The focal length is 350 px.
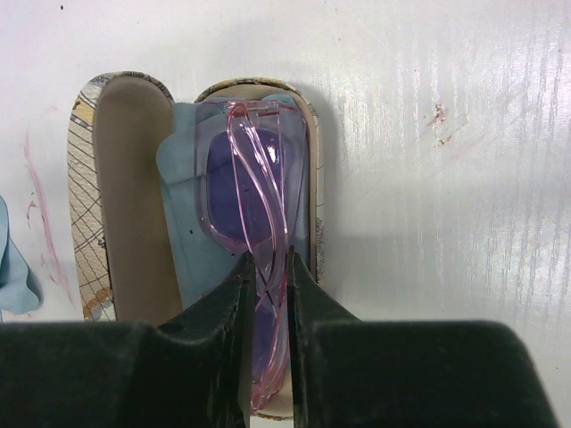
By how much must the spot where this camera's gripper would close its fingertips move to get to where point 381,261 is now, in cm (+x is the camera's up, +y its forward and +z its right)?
(0.0, 0.4, 4.7)

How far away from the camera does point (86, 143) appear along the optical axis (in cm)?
10.5

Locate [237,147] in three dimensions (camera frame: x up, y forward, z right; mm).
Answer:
(26, 136, -19)

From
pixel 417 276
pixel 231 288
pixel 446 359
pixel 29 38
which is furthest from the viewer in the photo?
pixel 29 38

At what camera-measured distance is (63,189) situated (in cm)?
21.4

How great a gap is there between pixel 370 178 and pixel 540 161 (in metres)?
0.06

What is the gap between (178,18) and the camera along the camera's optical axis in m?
0.16

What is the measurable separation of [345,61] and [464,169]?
0.06 m

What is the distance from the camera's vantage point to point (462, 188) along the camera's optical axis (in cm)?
13.6

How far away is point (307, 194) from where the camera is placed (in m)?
0.14

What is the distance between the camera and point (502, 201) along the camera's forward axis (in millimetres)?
132

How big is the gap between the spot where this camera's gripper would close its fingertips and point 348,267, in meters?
0.04

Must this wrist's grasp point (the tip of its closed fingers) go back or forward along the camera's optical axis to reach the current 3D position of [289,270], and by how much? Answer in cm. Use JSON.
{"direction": "back", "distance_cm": 2.5}

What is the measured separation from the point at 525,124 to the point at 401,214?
54 mm

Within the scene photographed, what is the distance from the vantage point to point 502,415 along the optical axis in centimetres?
2.9

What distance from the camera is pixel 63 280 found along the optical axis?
9.19 inches

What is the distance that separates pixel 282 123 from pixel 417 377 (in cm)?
11.4

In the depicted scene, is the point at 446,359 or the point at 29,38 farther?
the point at 29,38

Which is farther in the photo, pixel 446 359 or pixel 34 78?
pixel 34 78

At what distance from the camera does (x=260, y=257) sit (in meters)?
0.14

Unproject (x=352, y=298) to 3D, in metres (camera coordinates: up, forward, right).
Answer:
(-0.038, 0.162, 0.030)

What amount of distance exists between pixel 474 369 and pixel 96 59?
0.22 meters

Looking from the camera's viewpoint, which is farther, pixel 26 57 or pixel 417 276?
pixel 26 57

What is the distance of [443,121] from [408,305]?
78mm

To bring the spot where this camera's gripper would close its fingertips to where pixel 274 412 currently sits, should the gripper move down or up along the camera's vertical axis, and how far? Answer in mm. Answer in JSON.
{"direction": "down", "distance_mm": 71}

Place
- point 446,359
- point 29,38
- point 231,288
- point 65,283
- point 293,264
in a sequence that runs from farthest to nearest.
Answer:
point 65,283, point 29,38, point 293,264, point 231,288, point 446,359

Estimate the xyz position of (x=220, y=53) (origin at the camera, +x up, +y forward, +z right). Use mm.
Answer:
(74, 158, -31)
